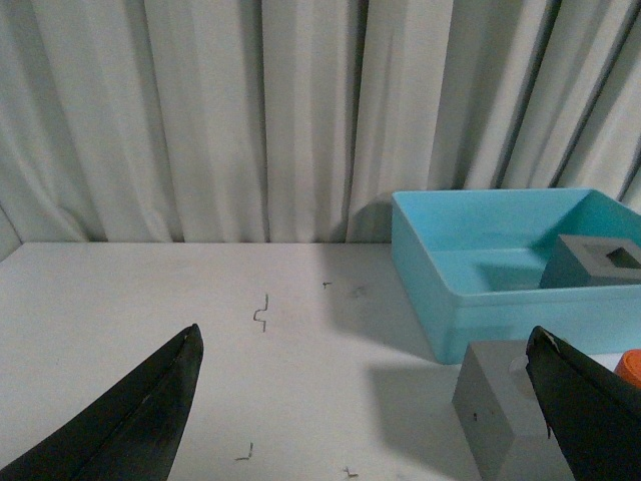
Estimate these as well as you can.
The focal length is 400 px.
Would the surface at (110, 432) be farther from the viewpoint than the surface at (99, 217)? No.
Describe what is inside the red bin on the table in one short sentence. The bin is light blue, not red, and it holds a dark grey block.
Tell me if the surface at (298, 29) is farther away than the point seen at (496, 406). Yes.
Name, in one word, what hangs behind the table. Curtain
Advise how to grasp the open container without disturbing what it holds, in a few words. Grip its rim, keep it level
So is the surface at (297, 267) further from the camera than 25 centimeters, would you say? Yes.
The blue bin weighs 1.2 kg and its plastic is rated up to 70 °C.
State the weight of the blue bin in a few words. 1.2 kg
